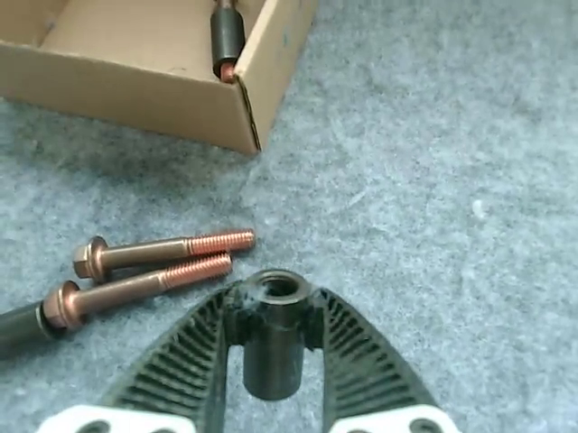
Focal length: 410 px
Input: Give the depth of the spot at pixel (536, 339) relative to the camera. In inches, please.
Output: The camera is 6.3 inches from the spot at pixel (536, 339).
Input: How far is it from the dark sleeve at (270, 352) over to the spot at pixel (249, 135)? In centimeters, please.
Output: Looks like 10.5 centimeters.
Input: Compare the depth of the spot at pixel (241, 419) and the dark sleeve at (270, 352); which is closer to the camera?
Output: The nearer one is the dark sleeve at (270, 352).
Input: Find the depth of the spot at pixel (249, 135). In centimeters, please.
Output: Looks like 18.3 centimeters.
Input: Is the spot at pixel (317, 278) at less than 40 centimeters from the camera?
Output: Yes.
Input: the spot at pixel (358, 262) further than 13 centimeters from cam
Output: Yes.
